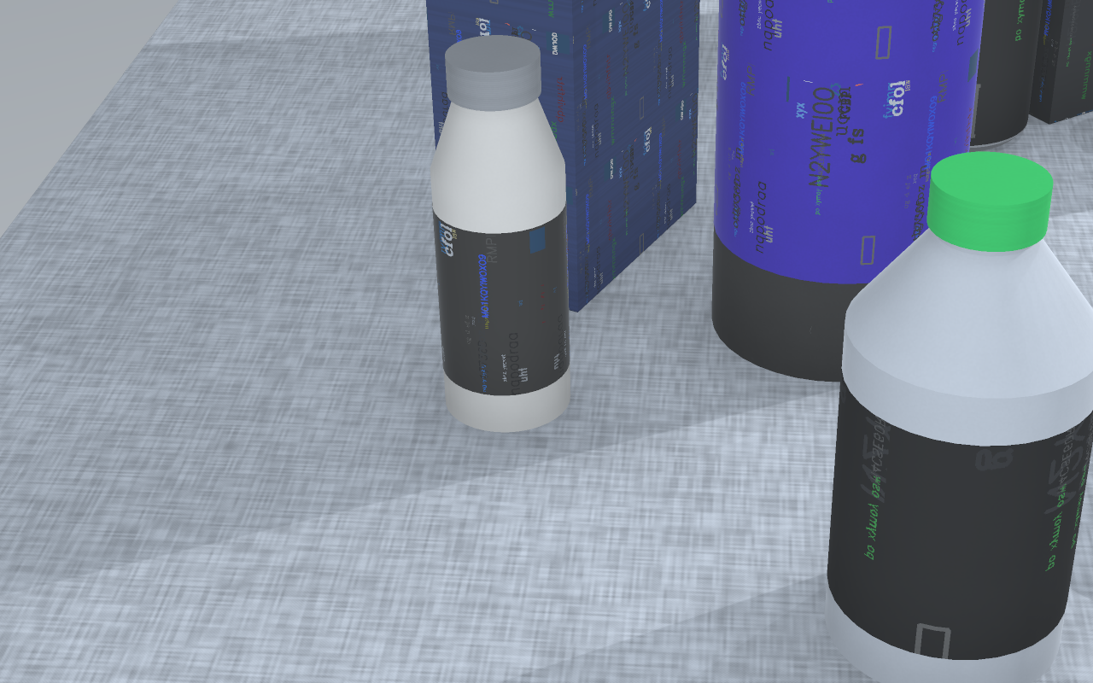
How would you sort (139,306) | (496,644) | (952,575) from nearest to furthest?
(952,575)
(496,644)
(139,306)

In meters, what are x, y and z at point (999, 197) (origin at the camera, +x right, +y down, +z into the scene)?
(0.111, -0.035, 0.449)

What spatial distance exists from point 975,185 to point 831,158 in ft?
0.48

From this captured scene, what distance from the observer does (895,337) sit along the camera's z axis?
1.523 feet

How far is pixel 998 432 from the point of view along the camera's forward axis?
1.502 ft

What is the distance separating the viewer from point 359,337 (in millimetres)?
678

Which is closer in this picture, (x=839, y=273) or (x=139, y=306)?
(x=839, y=273)

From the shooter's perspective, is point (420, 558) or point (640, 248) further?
point (640, 248)

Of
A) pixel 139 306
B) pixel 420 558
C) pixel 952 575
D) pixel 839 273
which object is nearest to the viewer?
pixel 952 575

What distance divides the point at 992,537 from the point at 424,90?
1.517ft

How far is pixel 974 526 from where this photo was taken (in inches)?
18.64

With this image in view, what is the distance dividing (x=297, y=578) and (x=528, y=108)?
6.41 inches

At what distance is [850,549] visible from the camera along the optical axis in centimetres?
50.2

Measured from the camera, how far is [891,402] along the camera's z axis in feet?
1.53

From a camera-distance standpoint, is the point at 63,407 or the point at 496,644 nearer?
the point at 496,644

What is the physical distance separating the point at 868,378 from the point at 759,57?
0.16 m

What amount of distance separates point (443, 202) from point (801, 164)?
0.12 meters

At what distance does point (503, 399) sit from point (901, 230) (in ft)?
0.48

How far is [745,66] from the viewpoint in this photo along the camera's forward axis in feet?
1.98

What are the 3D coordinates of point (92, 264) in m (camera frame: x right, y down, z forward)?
(-0.182, -0.031, 0.731)

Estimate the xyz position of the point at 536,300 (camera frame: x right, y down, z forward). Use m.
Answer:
(-0.003, -0.014, 0.599)

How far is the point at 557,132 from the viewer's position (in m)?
0.65

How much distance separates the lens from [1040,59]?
809mm
